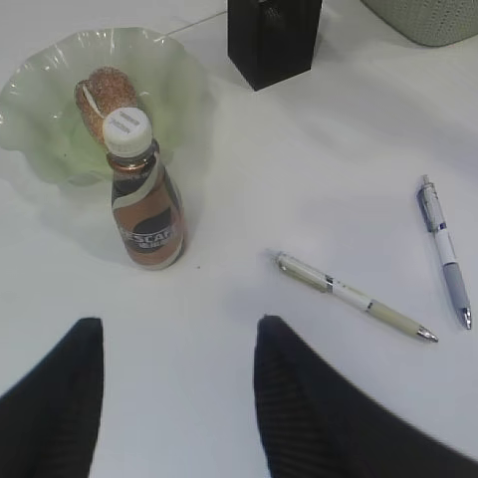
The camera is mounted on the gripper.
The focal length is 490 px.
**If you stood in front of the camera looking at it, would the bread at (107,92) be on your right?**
Yes

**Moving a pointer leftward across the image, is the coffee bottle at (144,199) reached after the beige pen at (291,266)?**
Yes

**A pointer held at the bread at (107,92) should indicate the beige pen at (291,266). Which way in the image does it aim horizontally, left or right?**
Right

